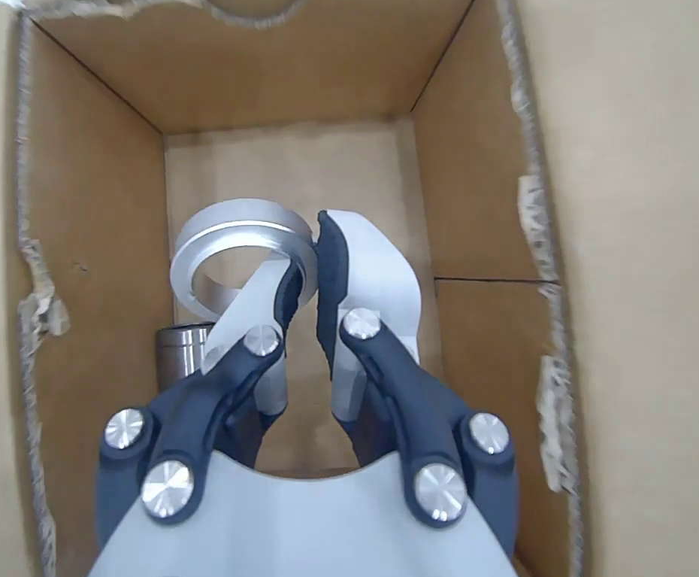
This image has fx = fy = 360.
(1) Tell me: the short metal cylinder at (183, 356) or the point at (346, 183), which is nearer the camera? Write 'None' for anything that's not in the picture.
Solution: The short metal cylinder at (183, 356) is the nearer one.
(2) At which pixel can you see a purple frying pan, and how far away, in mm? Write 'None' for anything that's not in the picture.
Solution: None
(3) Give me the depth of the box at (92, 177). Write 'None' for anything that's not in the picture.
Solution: Close to 186 millimetres.
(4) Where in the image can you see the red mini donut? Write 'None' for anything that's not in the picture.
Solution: None
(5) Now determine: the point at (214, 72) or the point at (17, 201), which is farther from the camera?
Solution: That's the point at (214, 72).
